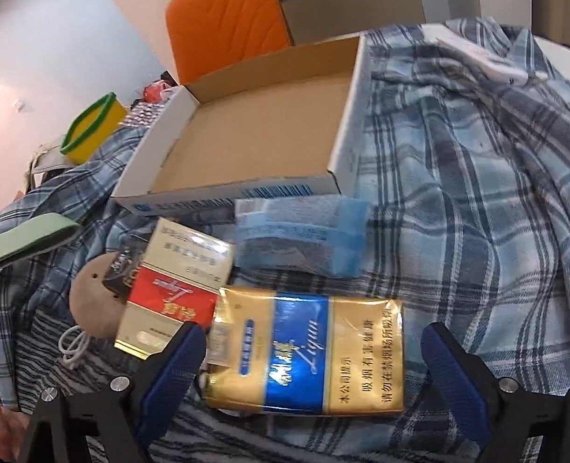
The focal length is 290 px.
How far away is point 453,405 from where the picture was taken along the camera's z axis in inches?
2.57

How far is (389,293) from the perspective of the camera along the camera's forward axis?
0.463 ft

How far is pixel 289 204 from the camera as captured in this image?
0.495ft

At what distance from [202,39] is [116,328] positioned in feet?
2.15

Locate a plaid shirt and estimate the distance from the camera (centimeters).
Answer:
(499, 162), 14.1 centimeters

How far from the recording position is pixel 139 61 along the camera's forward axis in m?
2.48

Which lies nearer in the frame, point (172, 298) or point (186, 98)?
point (172, 298)

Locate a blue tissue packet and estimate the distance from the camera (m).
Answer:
(299,233), 0.141 m

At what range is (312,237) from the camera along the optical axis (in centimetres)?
13.9

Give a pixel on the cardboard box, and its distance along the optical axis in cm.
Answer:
(346, 126), 16.1 cm

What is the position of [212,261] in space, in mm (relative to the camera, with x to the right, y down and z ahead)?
(-46, 18, 176)

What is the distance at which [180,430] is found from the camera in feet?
0.43

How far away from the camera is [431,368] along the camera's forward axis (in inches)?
3.44

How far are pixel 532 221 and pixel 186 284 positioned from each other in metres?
0.21

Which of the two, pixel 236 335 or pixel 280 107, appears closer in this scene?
pixel 236 335

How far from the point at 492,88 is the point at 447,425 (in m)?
0.22

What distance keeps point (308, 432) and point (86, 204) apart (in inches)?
13.41

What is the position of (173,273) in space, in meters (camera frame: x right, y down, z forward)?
(-0.069, 0.025, 0.165)

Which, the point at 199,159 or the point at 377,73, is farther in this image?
the point at 199,159

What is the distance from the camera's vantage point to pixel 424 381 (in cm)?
10.8

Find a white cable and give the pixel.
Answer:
(76, 344)
